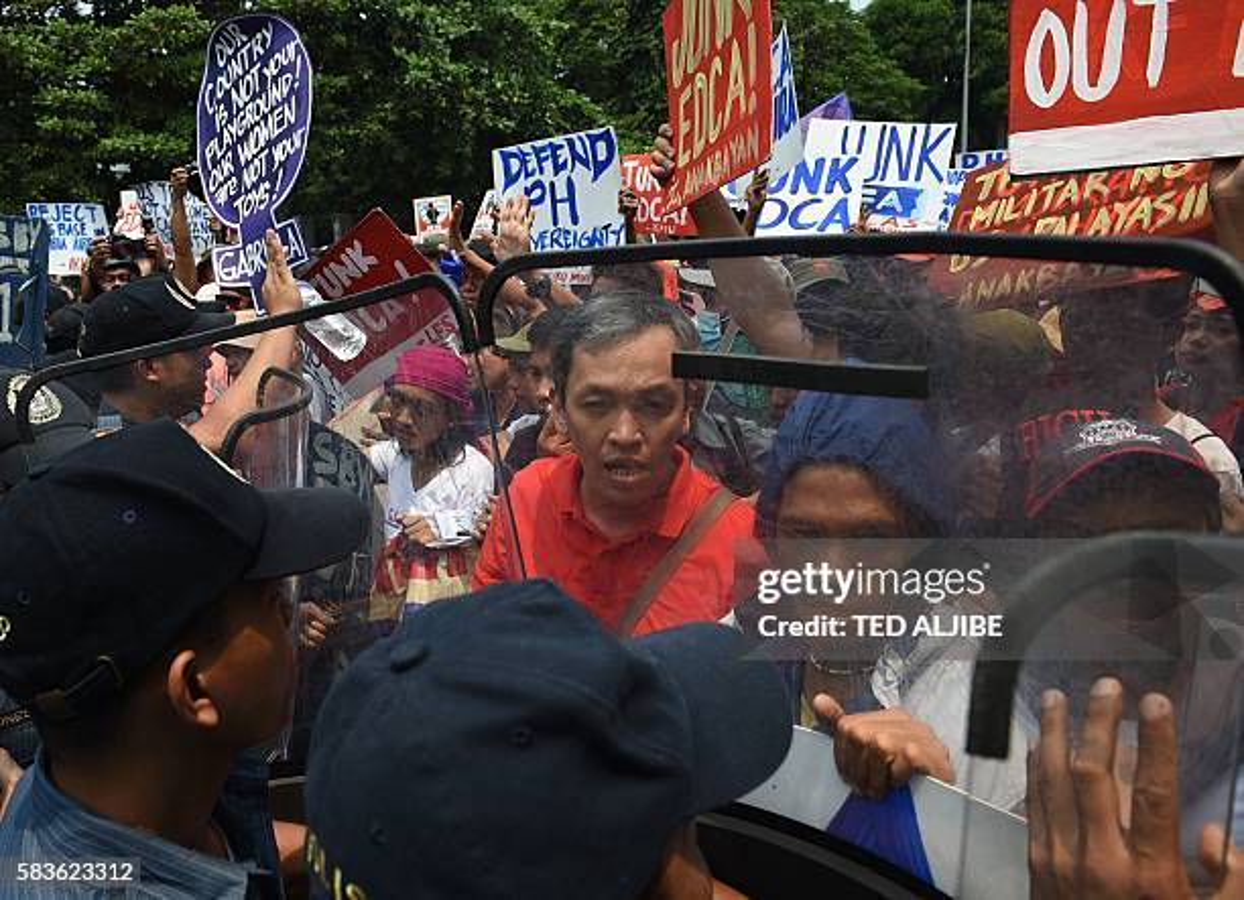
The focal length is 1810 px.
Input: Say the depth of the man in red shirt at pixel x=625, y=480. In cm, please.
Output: About 284.1 centimeters.
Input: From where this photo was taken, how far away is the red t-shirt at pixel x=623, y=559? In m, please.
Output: About 2.914 meters.
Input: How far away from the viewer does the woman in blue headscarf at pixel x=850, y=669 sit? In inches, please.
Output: About 104.3 inches.
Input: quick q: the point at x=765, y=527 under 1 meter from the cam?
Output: No.
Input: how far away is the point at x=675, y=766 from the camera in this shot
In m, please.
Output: About 2.462 meters.
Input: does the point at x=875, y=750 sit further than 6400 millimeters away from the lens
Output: No.
